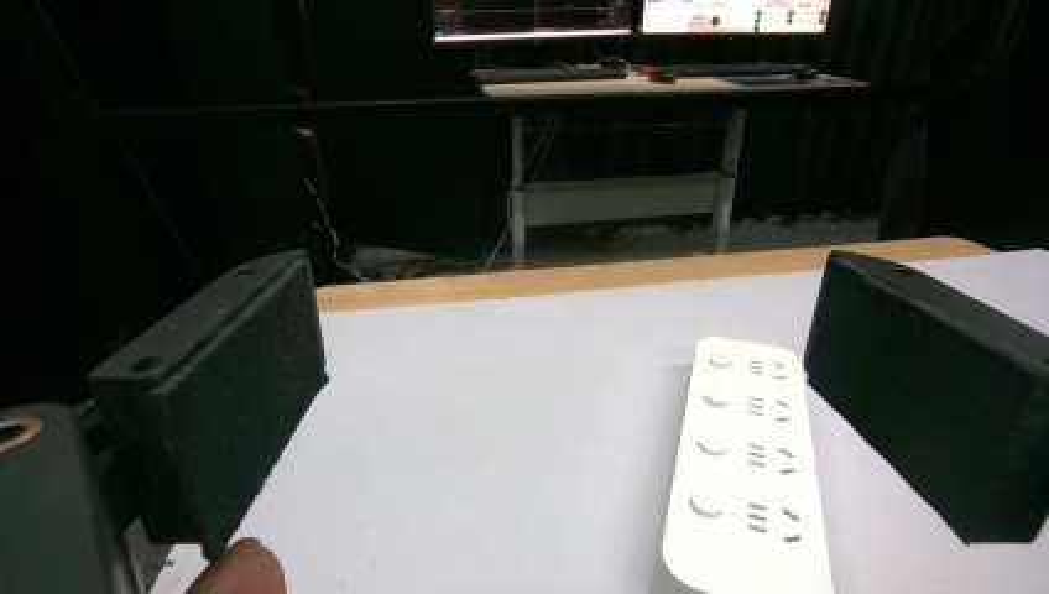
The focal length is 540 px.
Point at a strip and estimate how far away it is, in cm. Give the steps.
Position in the image: (743, 471)
Endpoints: (676, 465), (815, 465)
Apparent span = 815 − 676 = 139 px
Real span ≈ 7.1 cm
Distance = focal length × real span / apparent span = 540 × 7.1 / 139 = 27.6 cm
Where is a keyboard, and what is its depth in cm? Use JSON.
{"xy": [552, 73], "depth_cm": 159.5}
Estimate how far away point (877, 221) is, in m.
2.715
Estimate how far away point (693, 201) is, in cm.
204.4
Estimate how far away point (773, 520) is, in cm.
24.6
